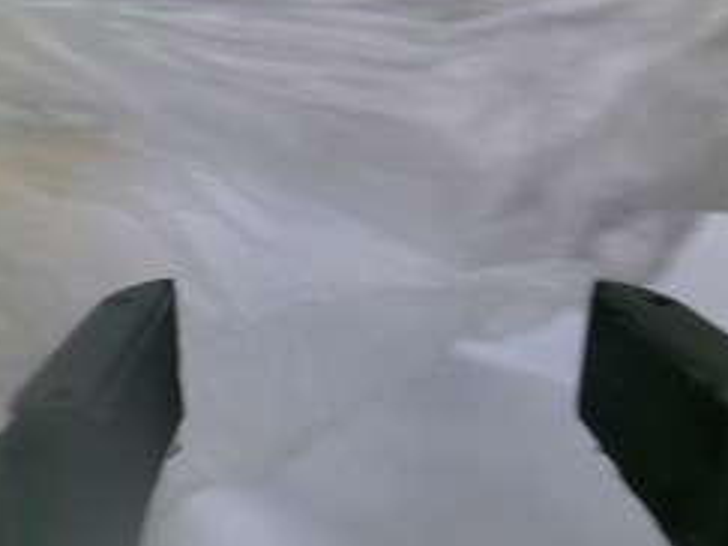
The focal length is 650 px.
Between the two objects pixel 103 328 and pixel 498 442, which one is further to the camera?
pixel 498 442

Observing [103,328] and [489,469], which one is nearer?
[103,328]

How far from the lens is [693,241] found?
0.999ft

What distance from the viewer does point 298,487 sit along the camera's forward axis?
0.215m

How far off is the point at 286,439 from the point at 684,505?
0.163m

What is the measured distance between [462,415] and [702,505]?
6.42 inches

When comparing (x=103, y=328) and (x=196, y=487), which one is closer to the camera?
(x=103, y=328)

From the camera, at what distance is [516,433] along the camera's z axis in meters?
0.231

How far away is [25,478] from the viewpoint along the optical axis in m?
0.065

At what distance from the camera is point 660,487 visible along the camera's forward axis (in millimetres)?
83

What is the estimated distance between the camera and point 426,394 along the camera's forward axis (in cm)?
24.3

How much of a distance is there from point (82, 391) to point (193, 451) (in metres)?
0.163

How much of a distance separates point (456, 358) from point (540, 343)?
34mm

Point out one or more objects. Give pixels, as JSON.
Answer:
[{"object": "bag", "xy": [319, 193]}]

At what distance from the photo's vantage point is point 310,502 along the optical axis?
0.693ft

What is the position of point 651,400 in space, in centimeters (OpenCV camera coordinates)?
(3.6, 1.6, 8.4)

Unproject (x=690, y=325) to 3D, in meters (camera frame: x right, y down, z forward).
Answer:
(0.041, 0.007, 0.085)

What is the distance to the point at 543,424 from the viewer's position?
234 mm
